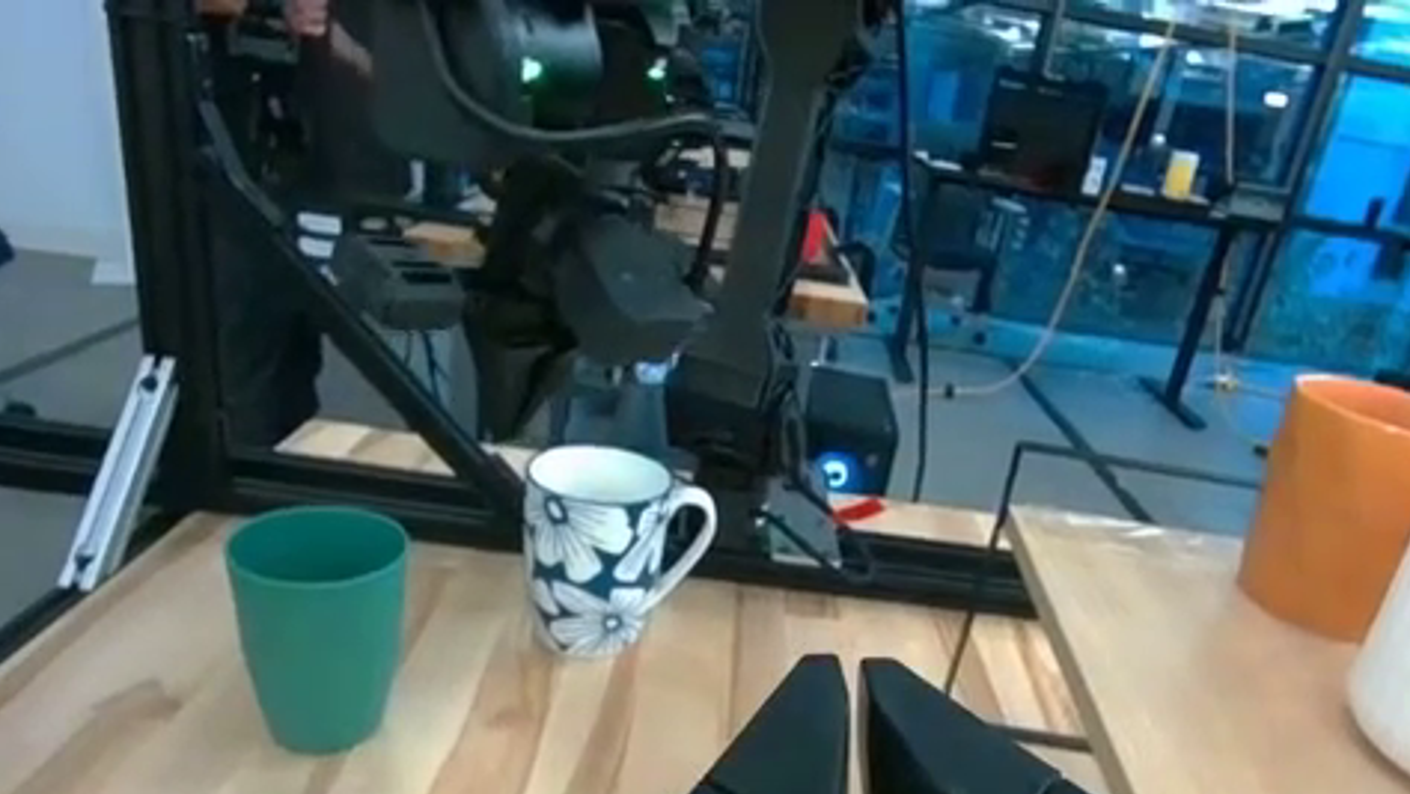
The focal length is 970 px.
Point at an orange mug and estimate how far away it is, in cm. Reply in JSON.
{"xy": [1369, 444], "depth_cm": 38.0}
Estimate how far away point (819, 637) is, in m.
0.635
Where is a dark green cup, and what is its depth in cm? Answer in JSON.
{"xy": [319, 560], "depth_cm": 47.6}
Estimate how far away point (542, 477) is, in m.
0.548
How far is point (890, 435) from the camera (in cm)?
213.4
